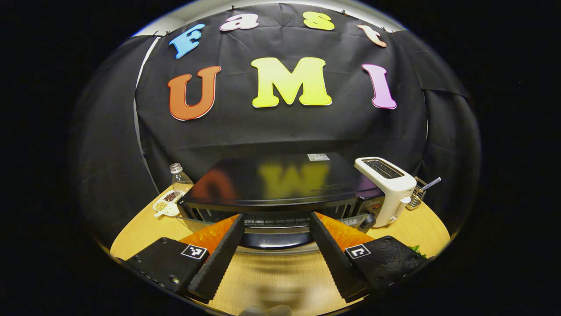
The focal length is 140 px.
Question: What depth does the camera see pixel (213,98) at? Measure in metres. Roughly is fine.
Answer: 0.53m

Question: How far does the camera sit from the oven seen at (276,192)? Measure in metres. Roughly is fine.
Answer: 0.20m

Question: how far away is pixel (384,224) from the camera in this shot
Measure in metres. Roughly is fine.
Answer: 0.26m

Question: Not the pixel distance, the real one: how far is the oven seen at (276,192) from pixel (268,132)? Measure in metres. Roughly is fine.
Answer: 0.44m

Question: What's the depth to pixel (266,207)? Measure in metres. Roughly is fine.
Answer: 0.17m

